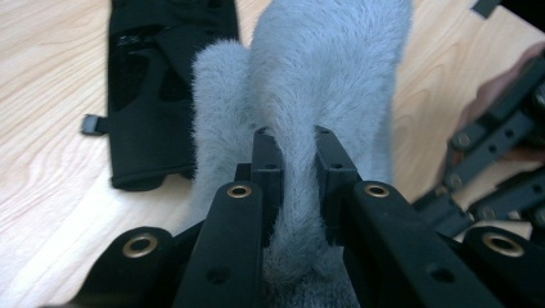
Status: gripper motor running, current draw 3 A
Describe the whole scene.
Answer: A soft, fuzzy, pale blue-grey fabric item is between the dark jaws of a gripper, above a light wood-grain surface. A flat black item with a small tab on its side lies to the left. At the right edge there is part of another dark jointed device, with what looks like a blurry hand behind it.
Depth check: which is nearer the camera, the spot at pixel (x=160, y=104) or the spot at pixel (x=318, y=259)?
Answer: the spot at pixel (x=318, y=259)
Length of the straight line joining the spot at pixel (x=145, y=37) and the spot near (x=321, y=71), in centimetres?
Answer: about 14.3 cm
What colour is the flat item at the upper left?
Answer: Black
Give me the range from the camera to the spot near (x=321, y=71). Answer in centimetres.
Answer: about 12.0 cm
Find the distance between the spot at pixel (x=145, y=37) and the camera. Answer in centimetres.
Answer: about 19.6 cm
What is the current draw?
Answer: 3 A
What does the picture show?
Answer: A black gripper's jaws around a fluffy pale blue-grey fabric item over a light wood-grain surface, with a flat black item nearby.
